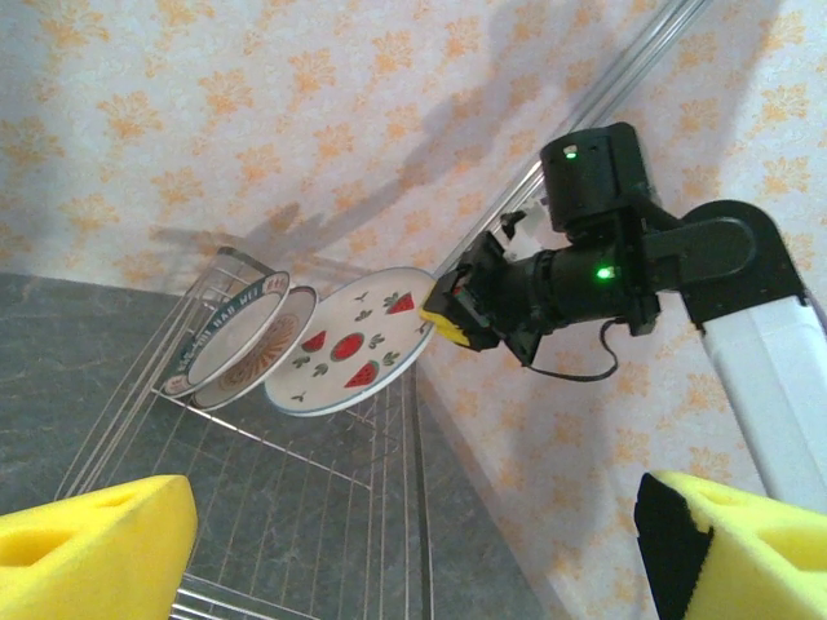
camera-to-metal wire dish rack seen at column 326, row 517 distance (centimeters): 57.9
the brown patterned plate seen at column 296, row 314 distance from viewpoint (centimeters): 53.3
